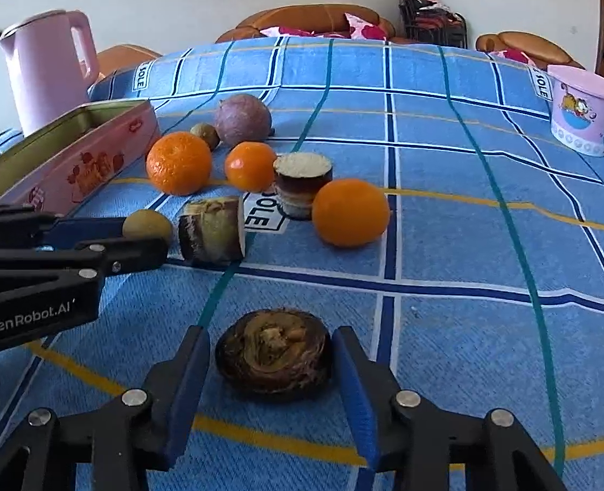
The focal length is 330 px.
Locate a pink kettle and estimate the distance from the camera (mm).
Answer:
[48, 66], 346 mm

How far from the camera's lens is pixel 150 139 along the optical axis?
0.945 ft

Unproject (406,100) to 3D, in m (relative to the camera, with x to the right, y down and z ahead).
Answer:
(0.128, -0.172, 0.356)

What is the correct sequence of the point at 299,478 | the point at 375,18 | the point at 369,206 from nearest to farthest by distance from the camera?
the point at 299,478
the point at 369,206
the point at 375,18

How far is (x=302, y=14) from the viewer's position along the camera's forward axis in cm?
234.0

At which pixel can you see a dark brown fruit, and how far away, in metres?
(272, 354), 0.105 metres

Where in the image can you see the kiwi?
(147, 225)

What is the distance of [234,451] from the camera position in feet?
0.32

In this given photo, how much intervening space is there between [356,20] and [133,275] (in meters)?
3.29

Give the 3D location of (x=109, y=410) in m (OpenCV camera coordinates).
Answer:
(-0.044, 0.039, 0.060)

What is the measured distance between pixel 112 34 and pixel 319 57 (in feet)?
7.16

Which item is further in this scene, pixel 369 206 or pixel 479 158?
pixel 479 158

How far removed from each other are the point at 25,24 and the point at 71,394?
0.54m

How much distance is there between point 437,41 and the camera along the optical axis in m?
2.96

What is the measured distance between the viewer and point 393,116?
0.32 m

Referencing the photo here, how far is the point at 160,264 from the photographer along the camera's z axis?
0.17m

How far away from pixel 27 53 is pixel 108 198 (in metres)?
0.38

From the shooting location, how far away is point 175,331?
0.444 feet

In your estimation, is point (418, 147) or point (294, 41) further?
point (294, 41)

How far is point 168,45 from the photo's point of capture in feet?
6.57
